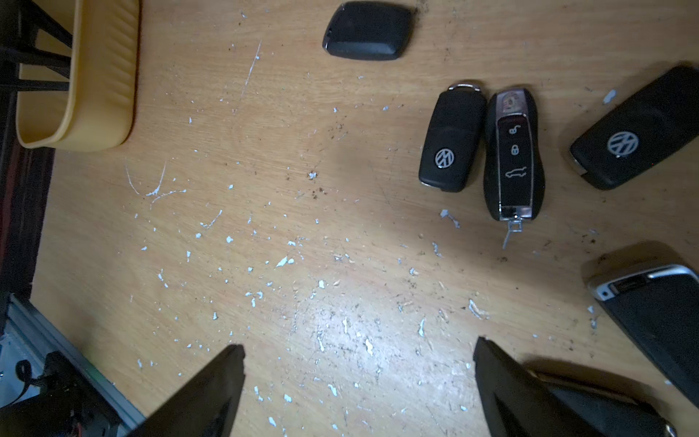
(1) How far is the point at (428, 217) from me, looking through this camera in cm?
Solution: 18.1 centimeters
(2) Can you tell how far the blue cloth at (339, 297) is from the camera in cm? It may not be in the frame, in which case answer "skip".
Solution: skip
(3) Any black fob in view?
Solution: yes
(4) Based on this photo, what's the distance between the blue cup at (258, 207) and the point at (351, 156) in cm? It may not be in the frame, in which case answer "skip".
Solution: skip
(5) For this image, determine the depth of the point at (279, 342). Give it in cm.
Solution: 22.8 centimeters
